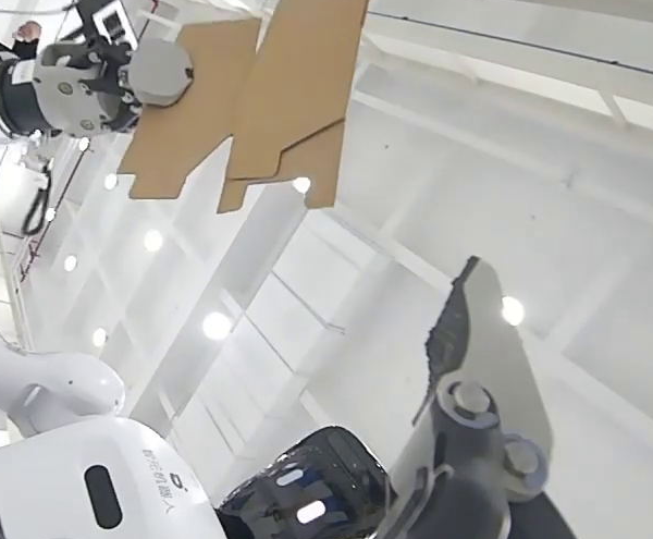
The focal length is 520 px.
How far does the camera sit from the spot at (567, 142)?
1) 8.8 m 2) 4.8 m
=> 2
Need the camera-distance difference: the spot at (591, 292) minus the carton near (306, 78).
1) 1.3 m 2) 4.1 m 3) 2.3 m 4) 0.7 m
=> 2
Give me the direct distance from the spot at (570, 412) to the carton near (306, 78).
1) 7.7 m 2) 4.4 m 3) 13.6 m
=> 2
I need the depth offset of the spot at (320, 281) relative to the spot at (483, 530), please.
1) 22.1 m 2) 11.1 m 3) 5.5 m 4) 2.8 m
=> 3
i need the depth for the spot at (644, 277)
1) 4.2 m 2) 2.9 m
=> 1
